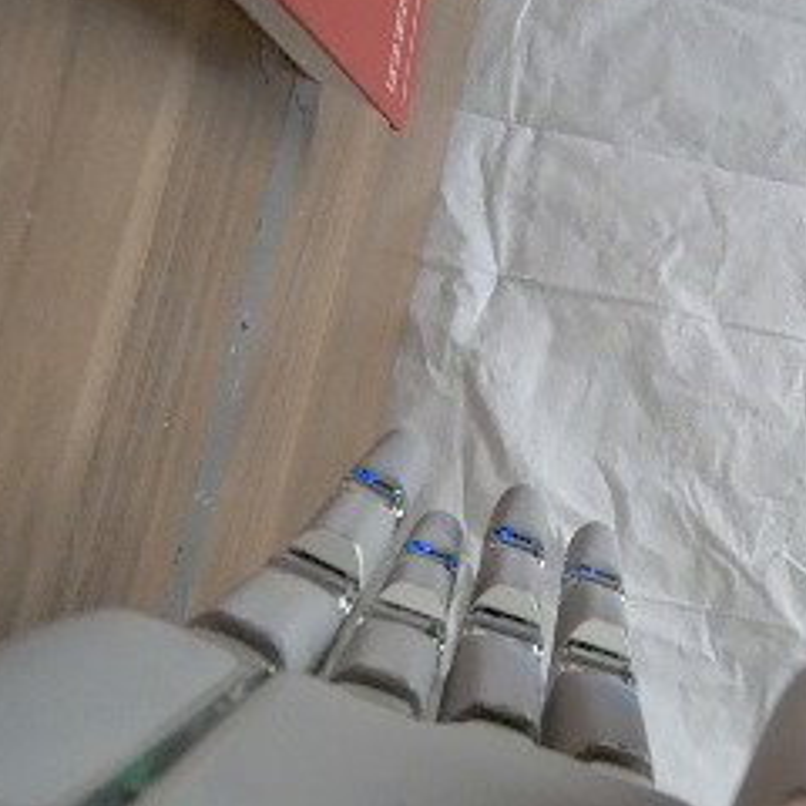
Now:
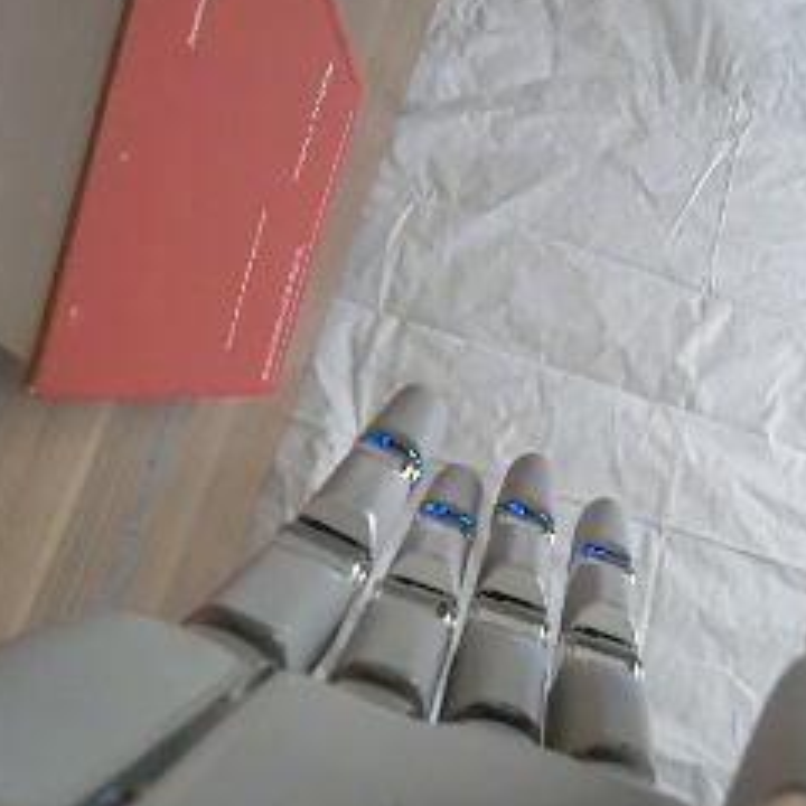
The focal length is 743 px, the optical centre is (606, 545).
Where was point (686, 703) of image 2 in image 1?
out of view
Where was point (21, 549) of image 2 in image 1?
[72, 274]
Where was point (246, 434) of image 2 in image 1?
[374, 255]
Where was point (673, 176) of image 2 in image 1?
out of view
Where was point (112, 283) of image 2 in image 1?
out of view
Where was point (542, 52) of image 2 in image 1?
out of view
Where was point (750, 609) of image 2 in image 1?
out of view
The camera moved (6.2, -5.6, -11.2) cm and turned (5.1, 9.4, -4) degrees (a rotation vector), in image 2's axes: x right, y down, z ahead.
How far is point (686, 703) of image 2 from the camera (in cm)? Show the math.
In image 1: out of view, so can't triangulate
Depth ≈ 72.4 cm
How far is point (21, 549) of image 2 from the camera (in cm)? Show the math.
In image 1: (72, 274)
Lens distortion: small, but non-square pixels can throw off triangulation
Depth ≈ 27.3 cm
